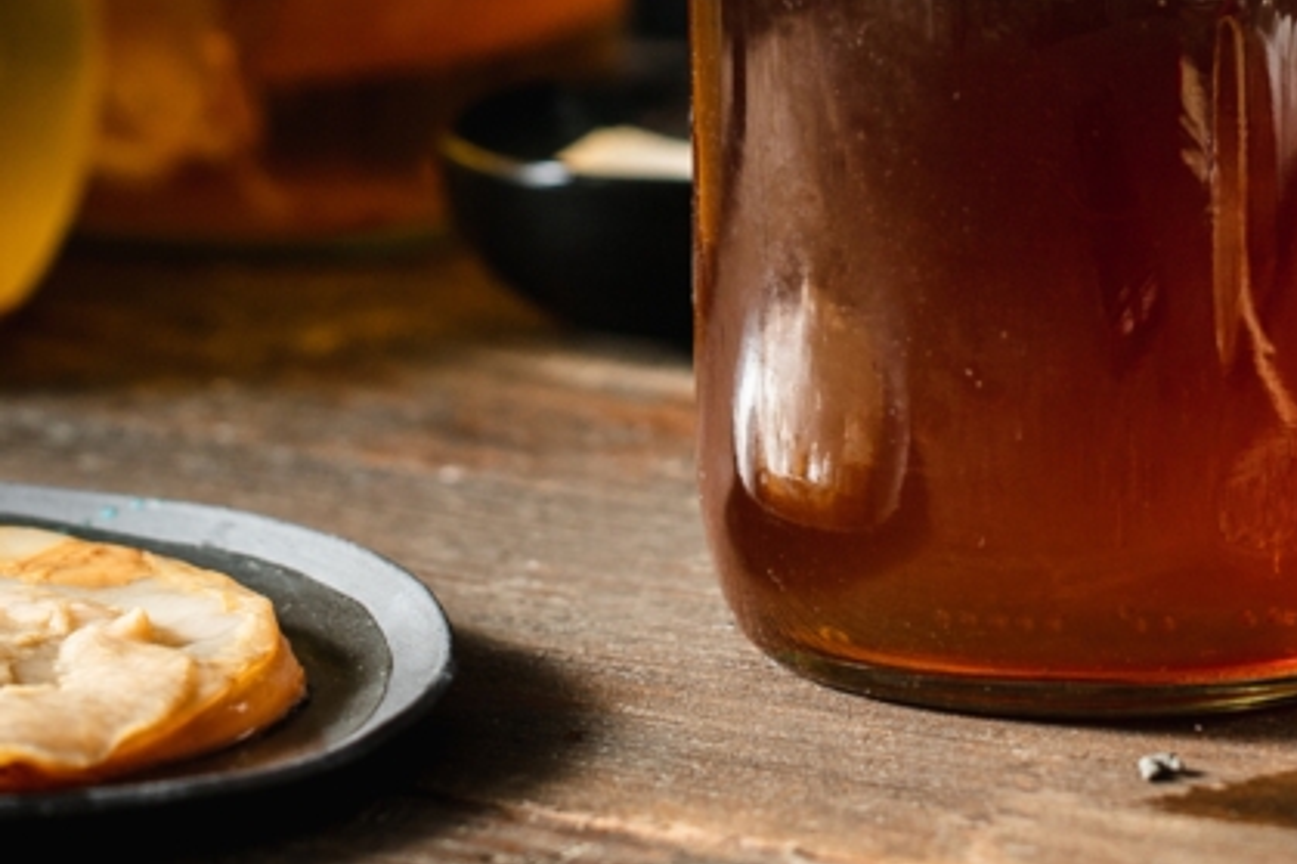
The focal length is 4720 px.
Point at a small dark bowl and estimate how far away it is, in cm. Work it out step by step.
Location: (580, 209)
Opposite edges: (524, 82), (667, 345)
Span in the image = sqrt((667 - 524)^2 + (345 - 82)^2) = 299 px
Actual span: about 5.4 cm
Depth = focal length * actual span / span in the image = 4720 * 5.4 / 299 = 85.2 cm
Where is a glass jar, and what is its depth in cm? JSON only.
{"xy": [1094, 109], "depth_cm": 68.1}
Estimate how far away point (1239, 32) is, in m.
0.68
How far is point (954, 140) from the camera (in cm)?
68.5
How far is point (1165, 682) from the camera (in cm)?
69.2
